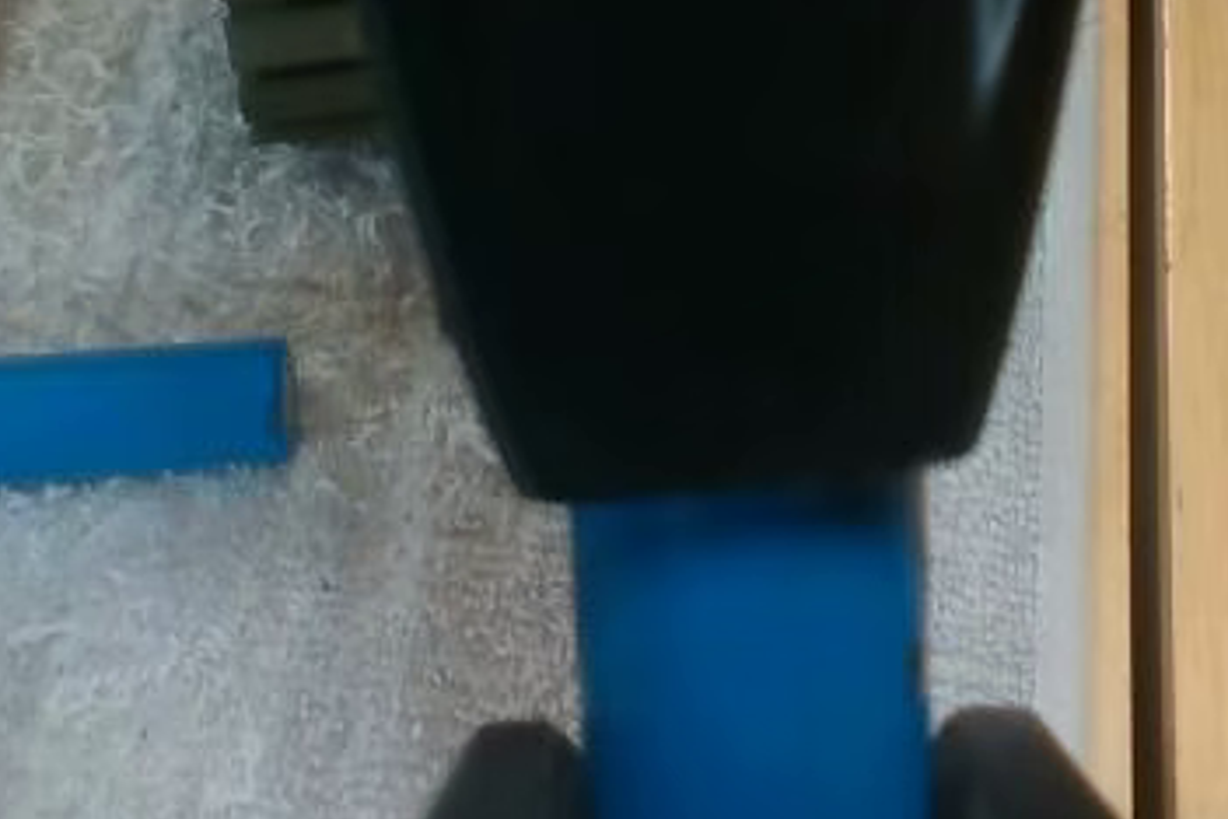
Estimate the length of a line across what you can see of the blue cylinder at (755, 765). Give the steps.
Real size: about 1.4 cm
Opposite edges: (593, 773), (925, 757)
Size in the image = sqrt((925 - 593)^2 + (773 - 757)^2) = 332 px
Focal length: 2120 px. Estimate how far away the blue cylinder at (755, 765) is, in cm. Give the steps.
Depth = focal length * real size / size in the image = 2120 * 1.4 / 332 = 8.9 cm
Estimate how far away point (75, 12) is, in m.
0.350
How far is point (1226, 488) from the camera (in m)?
0.314
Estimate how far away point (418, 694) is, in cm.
30.0
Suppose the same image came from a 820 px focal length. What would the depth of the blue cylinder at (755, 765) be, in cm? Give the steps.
Depth = focal length * real size / size in the image = 820 * 1.4 / 332 = 3.5 cm
